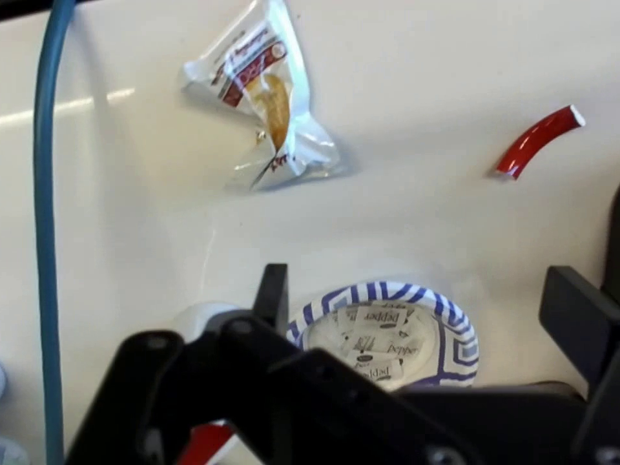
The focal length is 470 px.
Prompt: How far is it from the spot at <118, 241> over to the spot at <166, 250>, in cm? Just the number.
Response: 3.1

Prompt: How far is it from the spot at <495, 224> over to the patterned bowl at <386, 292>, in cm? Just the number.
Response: 9.2

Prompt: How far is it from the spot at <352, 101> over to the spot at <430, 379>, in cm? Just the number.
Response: 21.9

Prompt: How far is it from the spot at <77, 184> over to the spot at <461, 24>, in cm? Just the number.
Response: 24.5

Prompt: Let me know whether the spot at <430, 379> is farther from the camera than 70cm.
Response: No.

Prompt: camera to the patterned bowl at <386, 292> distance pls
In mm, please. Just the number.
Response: 301

